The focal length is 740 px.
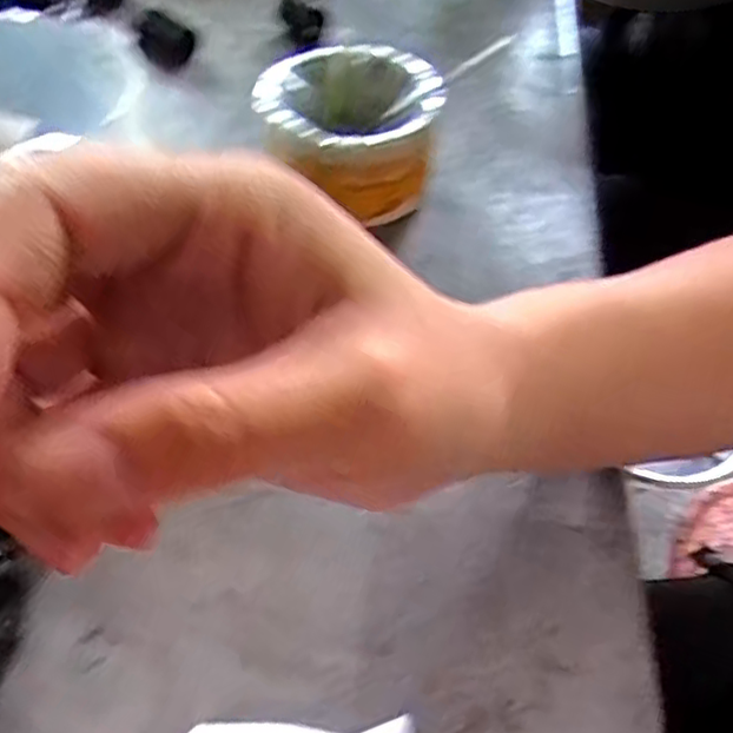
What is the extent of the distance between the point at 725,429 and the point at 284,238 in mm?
205

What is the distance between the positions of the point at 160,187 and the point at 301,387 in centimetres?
4.1

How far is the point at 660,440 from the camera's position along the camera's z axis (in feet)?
0.825

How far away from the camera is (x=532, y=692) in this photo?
0.774ft

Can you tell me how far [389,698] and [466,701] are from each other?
0.024 m

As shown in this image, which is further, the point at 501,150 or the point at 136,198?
the point at 501,150

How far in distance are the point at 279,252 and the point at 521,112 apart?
34.2 cm

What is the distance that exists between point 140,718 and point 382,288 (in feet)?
0.556

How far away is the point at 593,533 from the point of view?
27.2 centimetres

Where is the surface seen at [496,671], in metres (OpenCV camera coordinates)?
(0.042, 0.099, 0.240)

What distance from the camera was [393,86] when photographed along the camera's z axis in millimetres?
379

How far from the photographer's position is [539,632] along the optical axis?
0.815 ft

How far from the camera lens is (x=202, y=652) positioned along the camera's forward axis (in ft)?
0.791

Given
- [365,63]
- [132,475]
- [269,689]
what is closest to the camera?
[132,475]

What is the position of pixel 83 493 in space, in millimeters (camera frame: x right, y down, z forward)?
(-44, 20, 116)

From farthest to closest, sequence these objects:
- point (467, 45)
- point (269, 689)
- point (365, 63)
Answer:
point (467, 45), point (365, 63), point (269, 689)

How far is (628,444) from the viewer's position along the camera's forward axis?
24.5cm

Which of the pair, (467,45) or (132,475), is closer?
(132,475)

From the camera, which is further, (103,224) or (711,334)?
(711,334)

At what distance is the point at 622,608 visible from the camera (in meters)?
0.255

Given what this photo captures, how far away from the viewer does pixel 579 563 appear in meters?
0.265

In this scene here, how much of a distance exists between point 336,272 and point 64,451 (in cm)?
5.6

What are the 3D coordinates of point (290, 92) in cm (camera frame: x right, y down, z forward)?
(-3.7, -13.3, 36.0)
